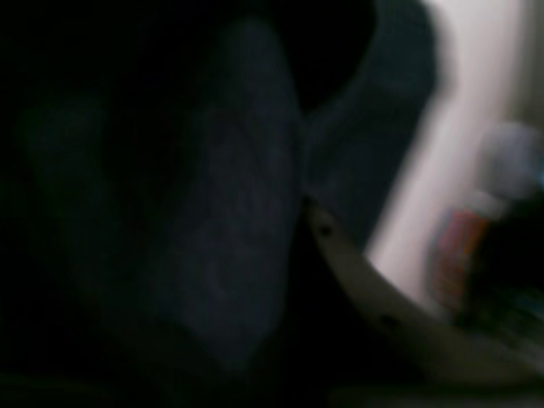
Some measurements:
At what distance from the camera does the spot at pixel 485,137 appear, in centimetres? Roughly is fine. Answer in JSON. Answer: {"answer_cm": 48}
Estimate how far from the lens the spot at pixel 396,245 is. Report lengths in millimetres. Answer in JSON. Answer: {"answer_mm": 392}
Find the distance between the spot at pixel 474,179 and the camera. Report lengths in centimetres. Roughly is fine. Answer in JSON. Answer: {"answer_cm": 53}
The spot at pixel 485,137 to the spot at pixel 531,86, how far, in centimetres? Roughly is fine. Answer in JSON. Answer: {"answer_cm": 18}
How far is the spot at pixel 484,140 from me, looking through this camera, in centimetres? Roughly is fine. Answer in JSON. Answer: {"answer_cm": 49}
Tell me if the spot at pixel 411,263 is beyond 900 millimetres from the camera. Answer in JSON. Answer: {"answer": false}
